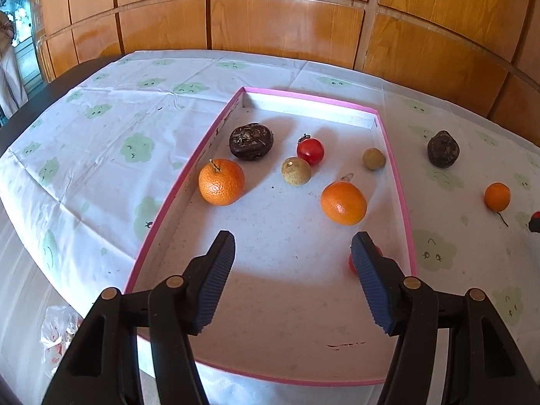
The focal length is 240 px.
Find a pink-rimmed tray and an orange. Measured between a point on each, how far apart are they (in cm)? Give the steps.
Pink-rimmed tray: pixel (293, 318), depth ≈ 14.1 cm
Orange: pixel (222, 177), depth ≈ 18.0 cm
Difference across the image ≈ 11.1 cm
Depth difference = 18.0 - 14.1 = 3.9 cm
Total distance = sqrt(difference across the image^2 + depth difference^2) = sqrt(11.1^2 + 3.9^2) = 11.8 cm
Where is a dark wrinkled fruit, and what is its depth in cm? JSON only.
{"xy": [443, 149], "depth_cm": 27.8}
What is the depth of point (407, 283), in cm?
7.1
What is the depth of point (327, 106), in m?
0.31
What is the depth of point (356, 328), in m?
0.14
